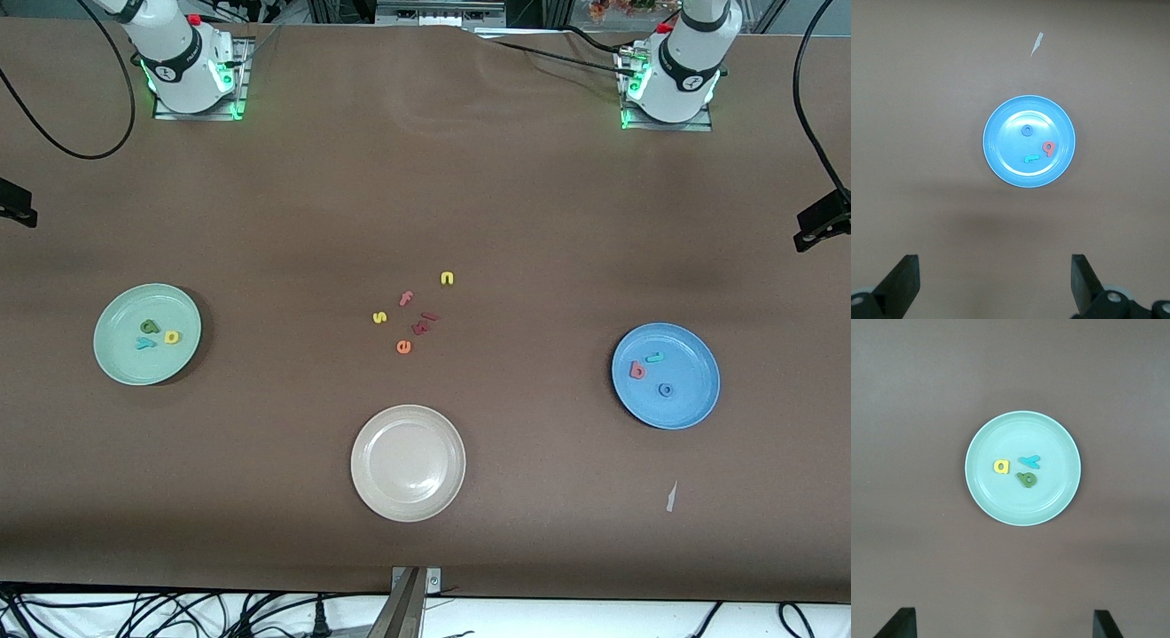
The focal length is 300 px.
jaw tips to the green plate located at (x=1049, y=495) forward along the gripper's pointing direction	38.8 cm.
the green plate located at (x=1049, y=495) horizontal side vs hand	Right.
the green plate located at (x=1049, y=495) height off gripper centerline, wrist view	3.6 cm up.
